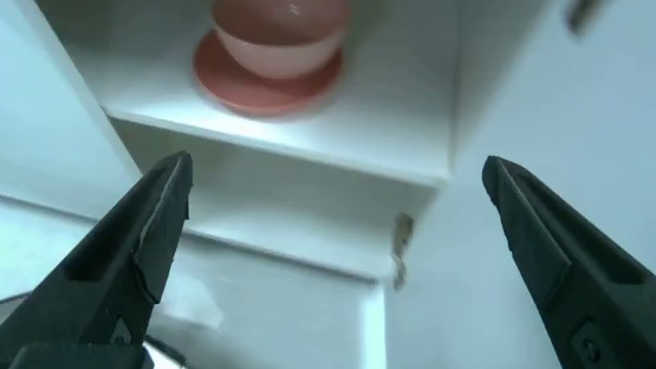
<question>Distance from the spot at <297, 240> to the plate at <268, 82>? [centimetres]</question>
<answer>29.9 centimeters</answer>
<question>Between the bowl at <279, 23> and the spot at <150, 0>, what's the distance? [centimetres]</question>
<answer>21.5 centimeters</answer>
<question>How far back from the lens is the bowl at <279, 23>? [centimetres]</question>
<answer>46.0 centimeters</answer>
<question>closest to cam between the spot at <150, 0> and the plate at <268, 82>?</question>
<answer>the plate at <268, 82></answer>
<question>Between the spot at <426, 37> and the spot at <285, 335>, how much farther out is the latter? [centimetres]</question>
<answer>16.7 centimeters</answer>
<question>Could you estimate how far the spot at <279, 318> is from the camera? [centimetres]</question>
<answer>69.0 centimeters</answer>
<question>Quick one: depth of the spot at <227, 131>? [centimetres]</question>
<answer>40.4 centimeters</answer>
